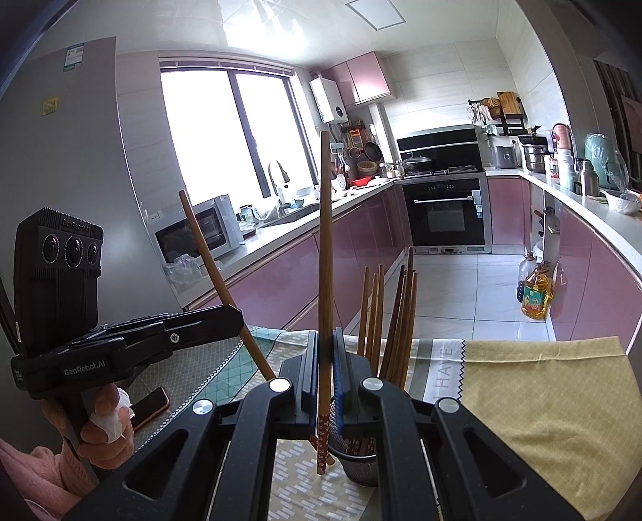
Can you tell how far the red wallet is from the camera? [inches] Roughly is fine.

No red wallet in view.

Point to a phone, then give the depth in inches.

(151, 405), 14 inches

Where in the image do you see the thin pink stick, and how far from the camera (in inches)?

No thin pink stick in view.

camera to the spot at (315, 234) distance pls
[inches] Roughly is fine.

50 inches.

Depth of the spot at (451, 248) from the viewer? [inches] Roughly is fine.

86 inches.

